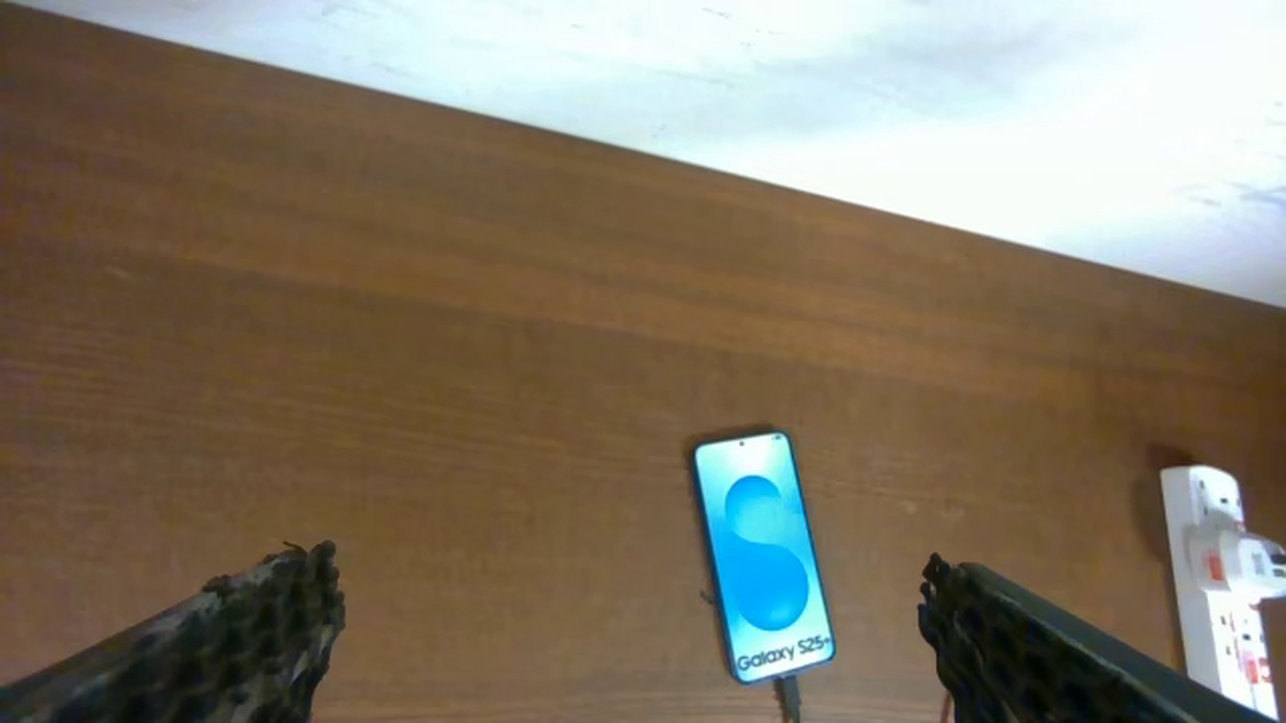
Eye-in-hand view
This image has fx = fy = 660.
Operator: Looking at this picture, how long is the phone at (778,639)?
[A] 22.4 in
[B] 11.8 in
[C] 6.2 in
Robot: [C]
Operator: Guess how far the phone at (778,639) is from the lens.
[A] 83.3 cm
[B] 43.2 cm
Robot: [B]
